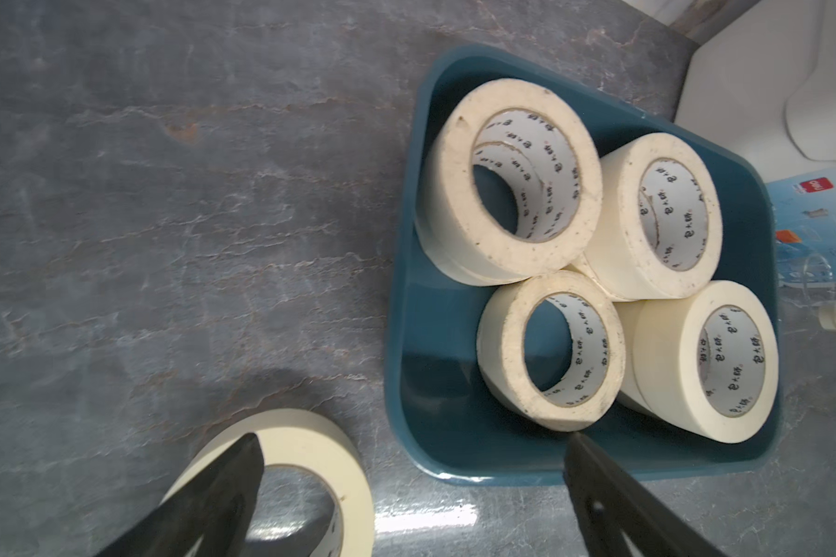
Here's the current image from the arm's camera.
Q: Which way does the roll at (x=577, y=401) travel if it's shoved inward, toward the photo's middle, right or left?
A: Left
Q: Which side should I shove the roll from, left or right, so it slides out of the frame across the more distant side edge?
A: Right
